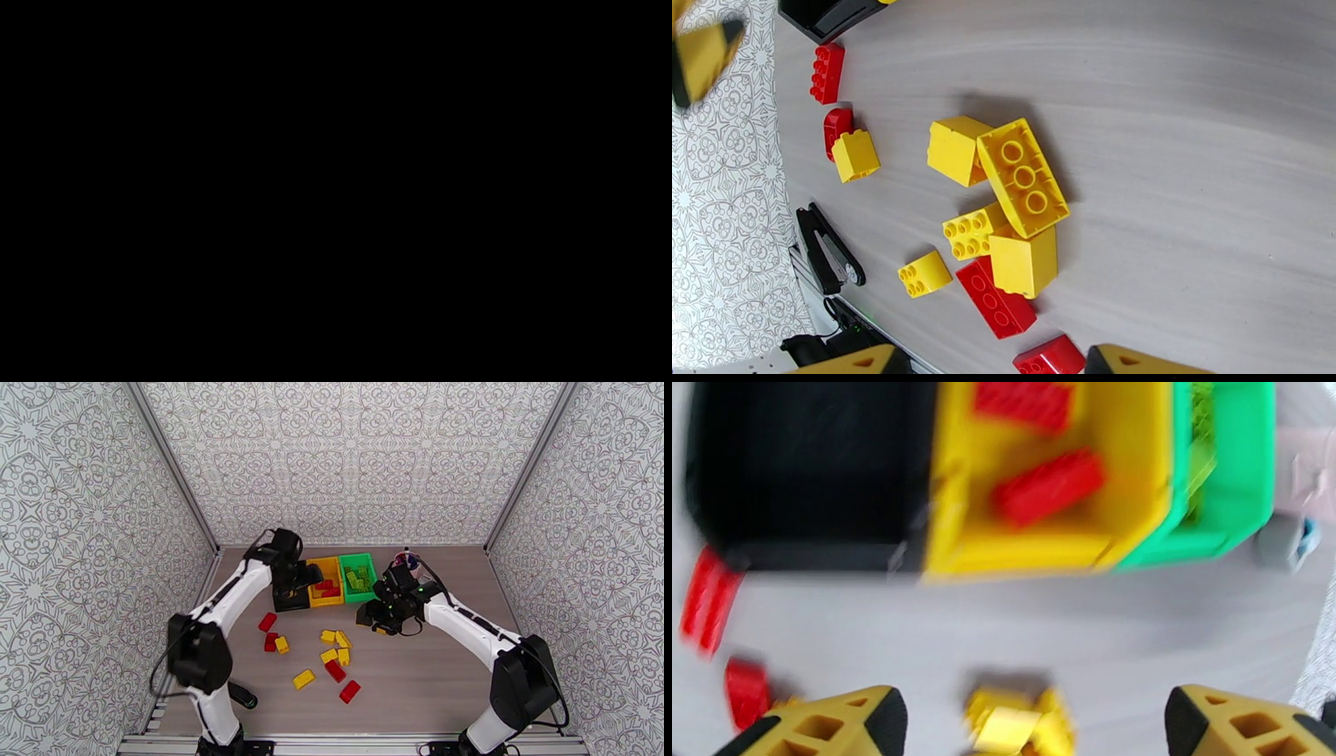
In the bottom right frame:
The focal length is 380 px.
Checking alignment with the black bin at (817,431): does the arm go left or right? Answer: left
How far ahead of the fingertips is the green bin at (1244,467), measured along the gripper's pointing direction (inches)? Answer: approximately 7.5 inches
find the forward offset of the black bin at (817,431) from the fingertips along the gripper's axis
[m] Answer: approximately 0.134 metres
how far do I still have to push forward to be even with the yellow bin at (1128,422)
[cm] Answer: approximately 15.8 centimetres
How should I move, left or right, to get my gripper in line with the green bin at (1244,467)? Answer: right
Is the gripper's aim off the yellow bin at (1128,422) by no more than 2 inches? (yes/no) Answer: no
